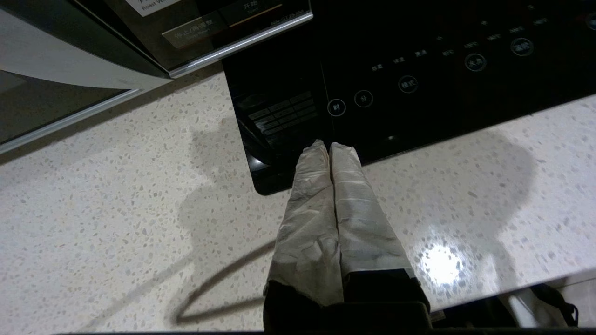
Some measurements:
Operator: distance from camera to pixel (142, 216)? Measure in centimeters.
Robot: 22.6
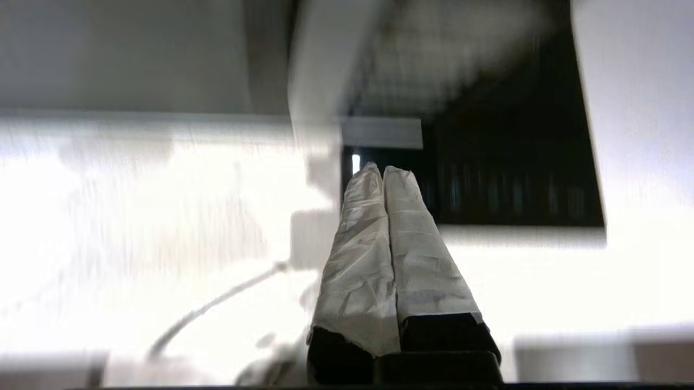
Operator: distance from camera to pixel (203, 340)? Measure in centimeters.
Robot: 28.9
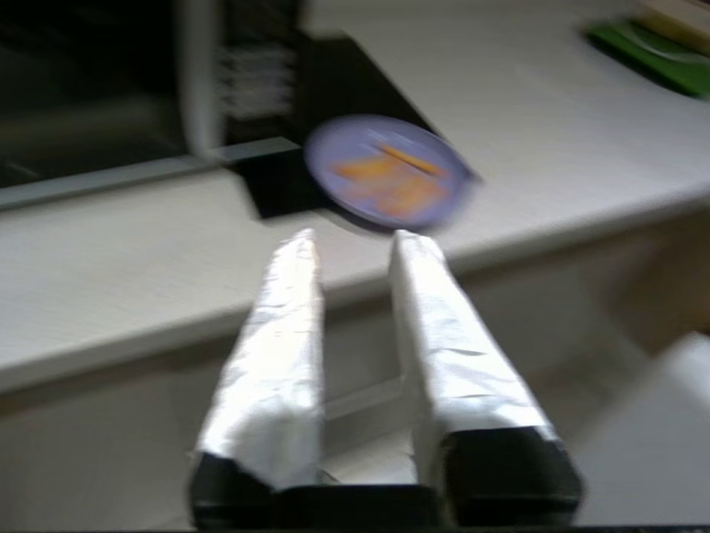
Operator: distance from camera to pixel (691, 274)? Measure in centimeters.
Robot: 87.5
